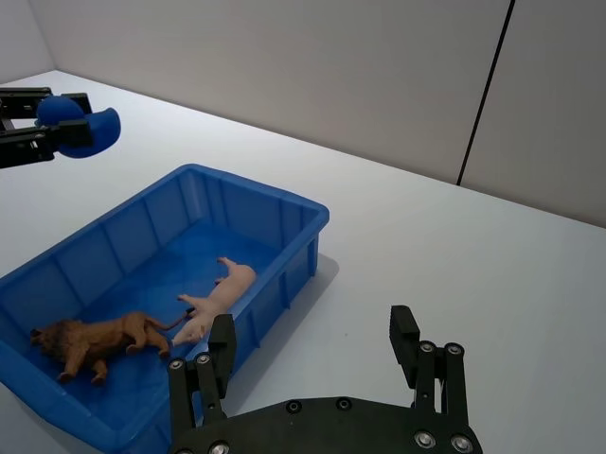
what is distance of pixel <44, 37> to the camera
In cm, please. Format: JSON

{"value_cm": 84.6}

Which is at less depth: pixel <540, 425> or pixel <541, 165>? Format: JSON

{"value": "pixel <540, 425>"}

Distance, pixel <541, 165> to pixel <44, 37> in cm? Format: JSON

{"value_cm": 102.8}

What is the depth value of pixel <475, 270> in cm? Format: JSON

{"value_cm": 38.0}

